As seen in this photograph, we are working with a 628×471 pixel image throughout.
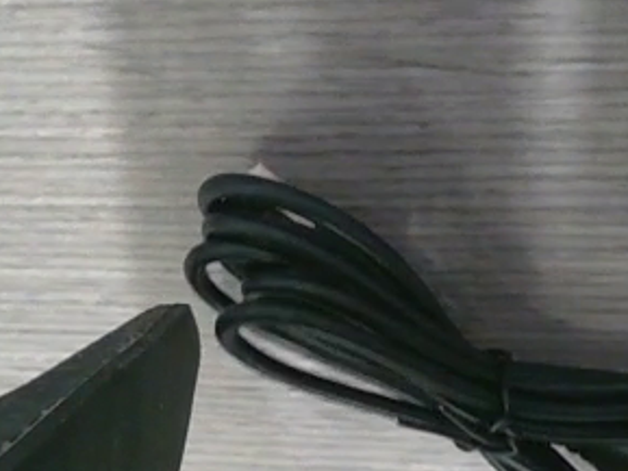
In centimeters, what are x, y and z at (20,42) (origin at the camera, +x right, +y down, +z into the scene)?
(-4.4, -2.9, 15.2)

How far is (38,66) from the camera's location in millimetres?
153

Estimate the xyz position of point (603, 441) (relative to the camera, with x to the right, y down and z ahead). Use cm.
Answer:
(4.9, 3.5, 15.2)

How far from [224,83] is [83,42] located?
22 millimetres

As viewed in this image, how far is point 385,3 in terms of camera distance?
13.7cm

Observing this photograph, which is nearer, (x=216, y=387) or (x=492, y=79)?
(x=492, y=79)

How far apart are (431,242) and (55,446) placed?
2.76 inches

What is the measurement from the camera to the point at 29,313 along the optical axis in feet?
0.573

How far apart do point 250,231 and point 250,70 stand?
0.080ft

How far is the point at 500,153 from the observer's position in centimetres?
14.3

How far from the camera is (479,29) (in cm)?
13.5

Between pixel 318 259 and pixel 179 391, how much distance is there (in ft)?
0.098

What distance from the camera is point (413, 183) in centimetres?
14.8

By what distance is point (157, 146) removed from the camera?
15.4cm

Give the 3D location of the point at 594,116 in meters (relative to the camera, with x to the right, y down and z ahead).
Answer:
(0.042, -0.018, 0.137)

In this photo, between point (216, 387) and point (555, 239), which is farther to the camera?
point (216, 387)

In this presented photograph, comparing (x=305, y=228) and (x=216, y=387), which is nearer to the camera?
(x=305, y=228)

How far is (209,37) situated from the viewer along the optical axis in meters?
0.145

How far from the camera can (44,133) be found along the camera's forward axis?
0.158 metres

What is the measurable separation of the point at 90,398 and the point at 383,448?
0.071 m

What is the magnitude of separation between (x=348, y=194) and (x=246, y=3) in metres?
0.033
